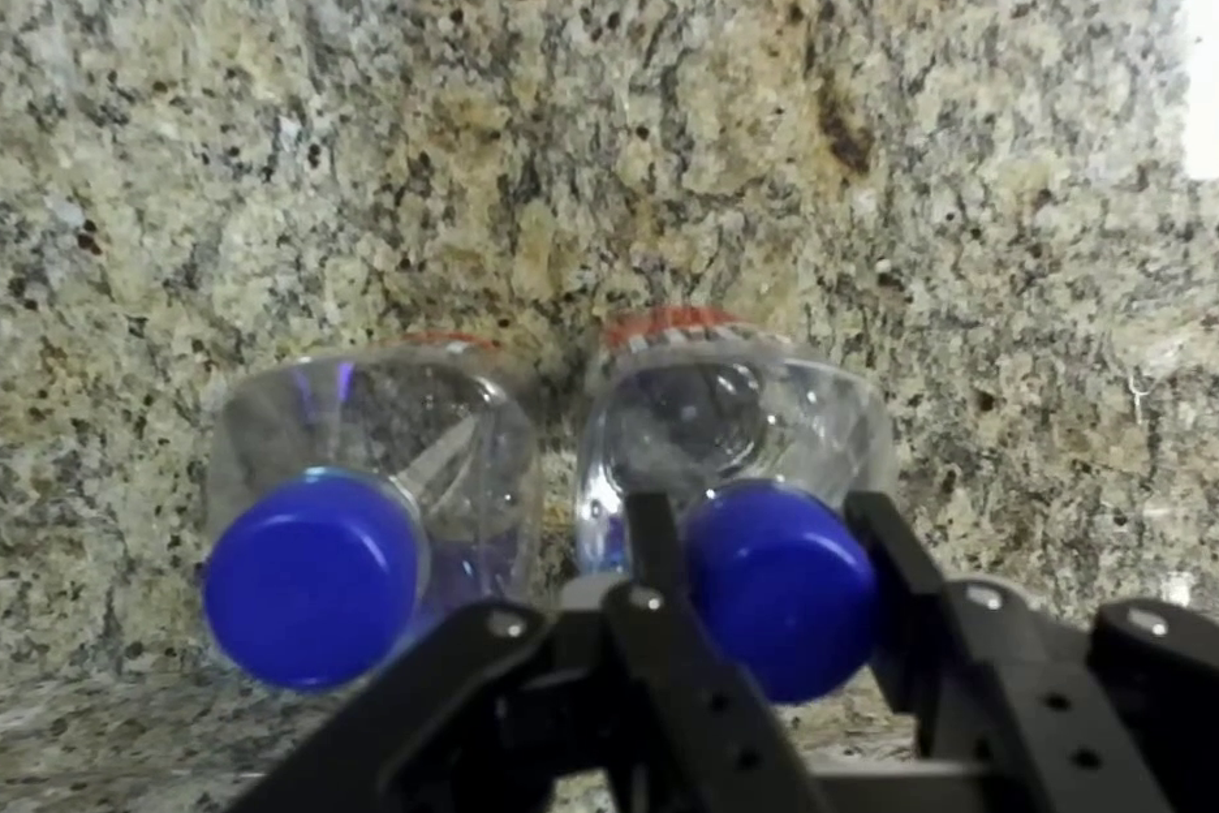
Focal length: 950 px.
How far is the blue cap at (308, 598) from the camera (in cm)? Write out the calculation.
True span ≈ 3.3 cm
Edge pixels: (296, 686), (326, 475)
Span in pixels = √((326 - 296)² + (686 - 475)²) = 213 px
Distance from the camera = focal length × true span / span in pixels = 950 × 3.3 / 213 = 14.7 cm
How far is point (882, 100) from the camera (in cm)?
30.2
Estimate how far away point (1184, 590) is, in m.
0.337
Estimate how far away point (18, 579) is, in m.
0.320
